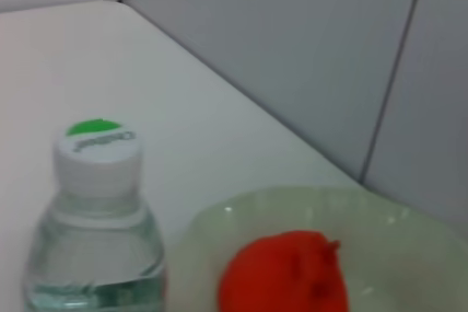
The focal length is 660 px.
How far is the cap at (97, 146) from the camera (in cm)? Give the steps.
Actual size: about 3.1 cm
Edge pixels: (97, 119), (97, 197)
Size in pixels = 197 - 119 = 78 px
Distance = focal length * actual size / size in pixels = 660 * 3.1 / 78 = 26.2 cm
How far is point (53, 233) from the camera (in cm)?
26.2
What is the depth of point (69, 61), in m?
0.65
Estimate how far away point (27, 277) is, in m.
0.27
